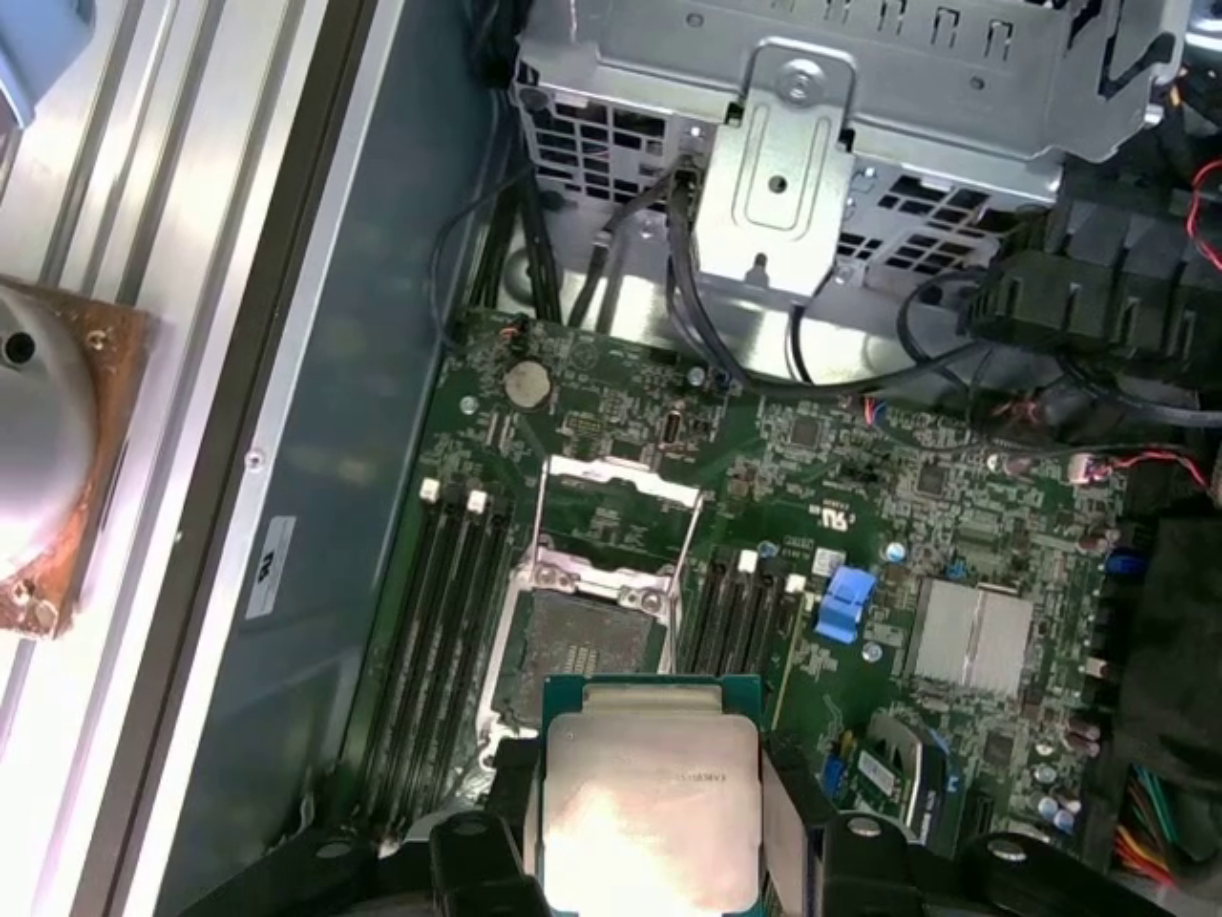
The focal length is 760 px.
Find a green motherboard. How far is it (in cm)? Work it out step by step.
Pixel: (978, 545)
Endpoints: (391, 561), (1072, 717)
Size in the image = sqrt((1072 - 391)^2 + (717 - 561)^2) = 699 px
Real size: about 29.9 cm
Distance from the camera = focal length * real size / size in the image = 760 * 29.9 / 699 = 32.5 cm
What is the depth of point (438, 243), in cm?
29.6
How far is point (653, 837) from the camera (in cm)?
14.7
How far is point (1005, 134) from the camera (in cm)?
25.6
